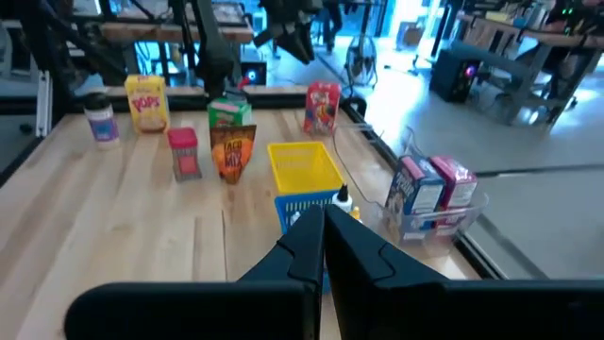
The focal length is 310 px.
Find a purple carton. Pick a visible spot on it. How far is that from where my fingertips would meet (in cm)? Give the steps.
Where the fingertips would meet: at (330, 222), depth: about 10.9 cm
Purple carton: at (418, 183), depth: about 41.3 cm
Forward = object depth - fingertip depth = 41.3 - 10.9 = 30.4 cm
Right of the fingertips: about 14.8 cm
Down from the fingertips: about -0.1 cm
Straight-line distance = sqrt(forward^2 + right^2 + down^2) = sqrt(30.4^2 + 14.8^2 + (-0.1)^2) = 33.8 cm
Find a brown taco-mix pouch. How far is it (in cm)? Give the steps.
Position in the image: (231, 140)
Opposite edges: (212, 156), (251, 153)
Apparent size = sqrt((251 - 212)^2 + (156 - 153)^2) = 39 px
Real size: about 7.0 cm
Distance = focal length * real size / apparent size = 310 * 7.0 / 39 = 55.6 cm
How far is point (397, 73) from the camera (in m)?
3.978
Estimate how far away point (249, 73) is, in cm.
212.0
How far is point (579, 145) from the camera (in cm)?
271.5
